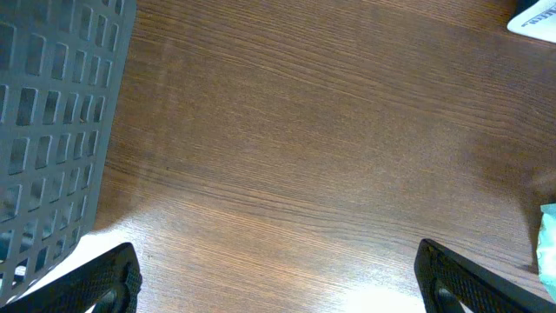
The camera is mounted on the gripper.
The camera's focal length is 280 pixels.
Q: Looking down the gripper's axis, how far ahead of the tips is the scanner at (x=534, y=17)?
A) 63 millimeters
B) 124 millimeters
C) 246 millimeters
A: C)
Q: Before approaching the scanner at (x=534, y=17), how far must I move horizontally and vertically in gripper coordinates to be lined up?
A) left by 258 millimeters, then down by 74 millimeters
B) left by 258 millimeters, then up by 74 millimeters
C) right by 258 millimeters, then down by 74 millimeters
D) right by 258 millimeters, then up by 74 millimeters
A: D)
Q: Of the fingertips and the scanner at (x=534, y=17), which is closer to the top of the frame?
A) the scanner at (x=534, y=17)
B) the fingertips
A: A)
